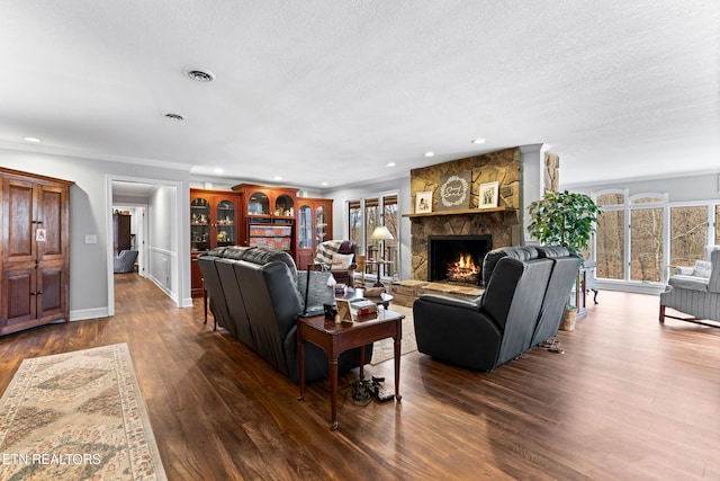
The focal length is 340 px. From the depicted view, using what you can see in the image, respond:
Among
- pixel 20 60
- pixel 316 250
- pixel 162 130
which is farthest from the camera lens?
pixel 316 250

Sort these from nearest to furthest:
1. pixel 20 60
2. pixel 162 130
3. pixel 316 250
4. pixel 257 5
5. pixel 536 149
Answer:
pixel 257 5 → pixel 20 60 → pixel 162 130 → pixel 536 149 → pixel 316 250

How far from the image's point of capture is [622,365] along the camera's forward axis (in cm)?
309

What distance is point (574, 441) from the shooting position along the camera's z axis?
6.42 feet

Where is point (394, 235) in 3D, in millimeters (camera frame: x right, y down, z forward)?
(727, -95, 7152)

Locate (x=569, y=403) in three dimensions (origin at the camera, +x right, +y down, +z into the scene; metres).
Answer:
(1.49, 1.16, 2.39)

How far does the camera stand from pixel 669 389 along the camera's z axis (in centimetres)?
262

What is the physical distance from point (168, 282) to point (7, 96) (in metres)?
4.39

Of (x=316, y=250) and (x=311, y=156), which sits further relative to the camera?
(x=316, y=250)

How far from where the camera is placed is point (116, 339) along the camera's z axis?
12.6 feet

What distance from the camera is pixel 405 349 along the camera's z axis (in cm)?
348

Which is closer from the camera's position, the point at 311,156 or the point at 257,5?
the point at 257,5

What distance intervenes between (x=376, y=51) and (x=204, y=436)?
8.72 feet

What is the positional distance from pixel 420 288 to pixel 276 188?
3.81 m

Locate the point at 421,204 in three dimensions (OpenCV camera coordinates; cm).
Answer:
(110, -65, 607)

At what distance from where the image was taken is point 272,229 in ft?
24.3

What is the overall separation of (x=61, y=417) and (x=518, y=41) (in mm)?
3840

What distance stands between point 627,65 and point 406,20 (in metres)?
1.77

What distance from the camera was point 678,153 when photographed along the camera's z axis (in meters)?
5.07

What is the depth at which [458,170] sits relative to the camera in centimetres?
552

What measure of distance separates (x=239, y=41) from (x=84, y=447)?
2.56m

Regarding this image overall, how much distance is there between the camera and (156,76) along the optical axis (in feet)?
8.47

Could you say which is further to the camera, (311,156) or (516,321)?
(311,156)
